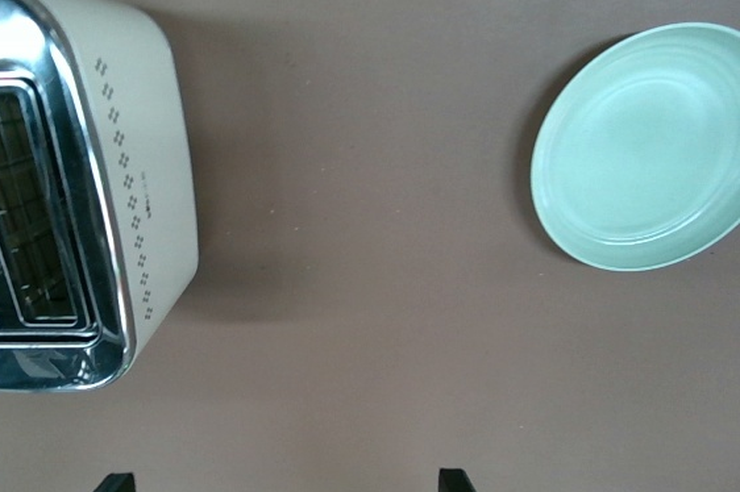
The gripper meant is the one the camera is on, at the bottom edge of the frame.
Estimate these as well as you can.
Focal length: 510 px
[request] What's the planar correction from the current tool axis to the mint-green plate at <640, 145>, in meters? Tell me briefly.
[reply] Move the gripper 0.279 meters right and 0.161 meters up.
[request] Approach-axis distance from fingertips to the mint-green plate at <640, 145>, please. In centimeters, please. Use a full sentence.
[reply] The fingertips would draw even with the mint-green plate at <640, 145> after a forward move of 28.1 centimeters.
